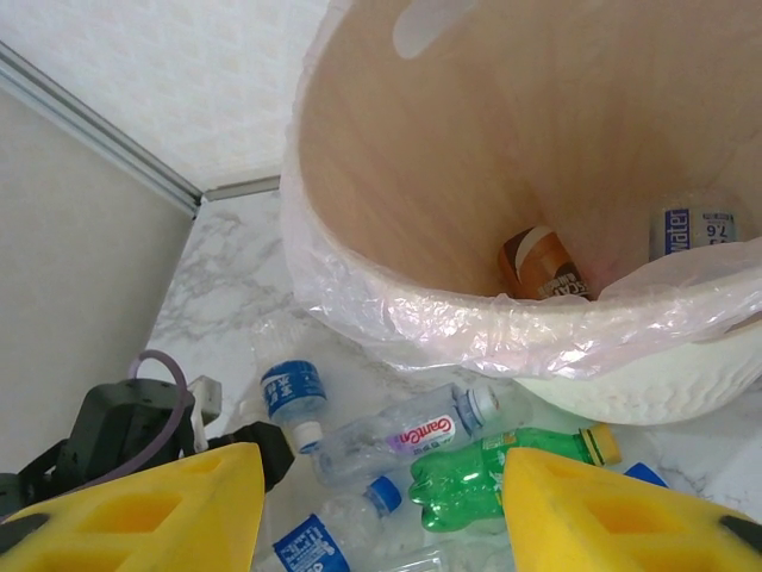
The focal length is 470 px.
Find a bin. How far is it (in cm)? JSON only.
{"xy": [394, 316], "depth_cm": 16.9}
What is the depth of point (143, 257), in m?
0.812
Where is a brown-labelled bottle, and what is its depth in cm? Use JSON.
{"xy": [545, 265], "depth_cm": 39.7}
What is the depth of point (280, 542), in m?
0.384
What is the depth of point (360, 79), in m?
0.271
